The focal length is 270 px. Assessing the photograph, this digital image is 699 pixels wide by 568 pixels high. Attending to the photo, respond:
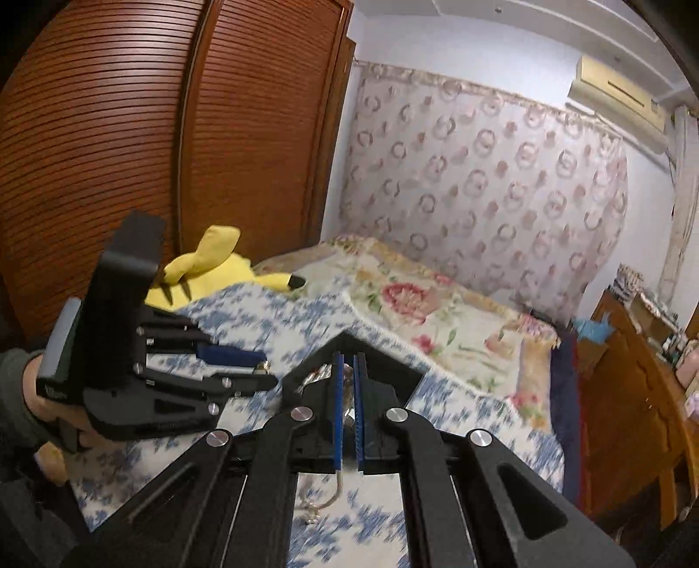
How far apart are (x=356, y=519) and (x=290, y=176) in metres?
1.258

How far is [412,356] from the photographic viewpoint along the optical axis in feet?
2.690

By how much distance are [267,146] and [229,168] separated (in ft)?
0.675

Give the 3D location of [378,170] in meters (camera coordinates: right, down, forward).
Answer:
(0.248, -1.018, 2.029)

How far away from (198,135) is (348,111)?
1.686 meters

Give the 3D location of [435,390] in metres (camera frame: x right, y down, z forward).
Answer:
(0.131, 0.144, 0.373)

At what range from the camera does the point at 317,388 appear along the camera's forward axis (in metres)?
0.095

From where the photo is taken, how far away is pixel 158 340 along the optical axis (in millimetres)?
163

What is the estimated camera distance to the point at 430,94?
156.3cm

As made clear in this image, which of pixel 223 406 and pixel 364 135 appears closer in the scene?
pixel 223 406

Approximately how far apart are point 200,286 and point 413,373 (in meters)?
0.594

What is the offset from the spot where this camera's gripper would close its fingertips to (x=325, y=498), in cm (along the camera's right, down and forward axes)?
(-2.4, 17.4, 8.9)

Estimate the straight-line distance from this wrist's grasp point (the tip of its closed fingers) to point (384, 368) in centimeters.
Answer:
23.6

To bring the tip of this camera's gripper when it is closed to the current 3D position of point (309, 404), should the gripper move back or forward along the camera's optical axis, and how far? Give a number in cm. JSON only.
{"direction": "back", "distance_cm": 4.3}

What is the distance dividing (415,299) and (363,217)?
4.252ft

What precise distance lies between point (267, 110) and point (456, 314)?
1.173 m

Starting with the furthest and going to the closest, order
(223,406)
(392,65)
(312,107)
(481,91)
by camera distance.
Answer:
(392,65) > (481,91) > (312,107) > (223,406)

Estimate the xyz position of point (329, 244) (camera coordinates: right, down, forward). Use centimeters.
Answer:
(-10.2, -27.2, 142.7)

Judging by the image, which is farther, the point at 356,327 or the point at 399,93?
the point at 399,93

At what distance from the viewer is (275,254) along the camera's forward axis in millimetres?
1313

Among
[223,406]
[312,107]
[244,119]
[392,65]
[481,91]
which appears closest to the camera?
[223,406]

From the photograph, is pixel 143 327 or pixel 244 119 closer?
pixel 143 327

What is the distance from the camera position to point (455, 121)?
157.3 cm

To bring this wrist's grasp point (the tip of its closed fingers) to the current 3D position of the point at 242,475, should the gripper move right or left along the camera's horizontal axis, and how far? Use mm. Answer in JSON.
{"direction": "left", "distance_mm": 31}

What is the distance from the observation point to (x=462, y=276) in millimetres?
2006

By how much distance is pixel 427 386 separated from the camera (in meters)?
0.377

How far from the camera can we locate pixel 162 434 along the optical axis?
0.342 ft
